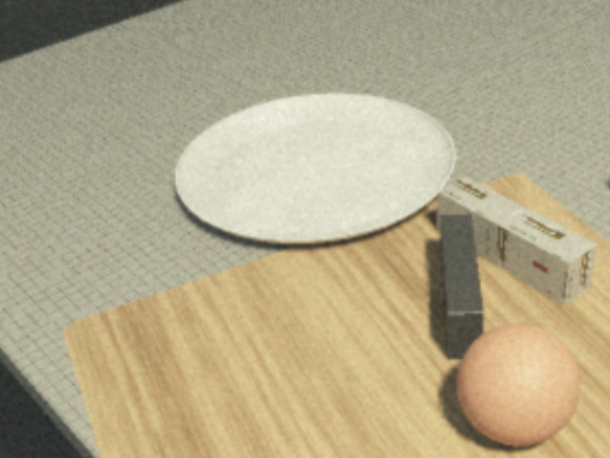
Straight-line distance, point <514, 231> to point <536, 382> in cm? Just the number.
16.0
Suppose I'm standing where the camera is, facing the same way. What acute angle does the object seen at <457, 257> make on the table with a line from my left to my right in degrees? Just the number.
85
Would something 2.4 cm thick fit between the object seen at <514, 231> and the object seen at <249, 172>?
Nope.
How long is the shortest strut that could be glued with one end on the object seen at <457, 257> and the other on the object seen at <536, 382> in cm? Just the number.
2.2
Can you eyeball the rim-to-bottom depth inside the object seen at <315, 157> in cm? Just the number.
1.4
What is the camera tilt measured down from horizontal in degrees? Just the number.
35
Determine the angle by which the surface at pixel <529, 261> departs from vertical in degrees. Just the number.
0
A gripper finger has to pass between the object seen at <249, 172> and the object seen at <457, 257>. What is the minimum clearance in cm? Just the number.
3.9
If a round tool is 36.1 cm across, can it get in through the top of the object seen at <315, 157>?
Nope.
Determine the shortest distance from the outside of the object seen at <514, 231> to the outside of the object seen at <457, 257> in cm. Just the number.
0.5
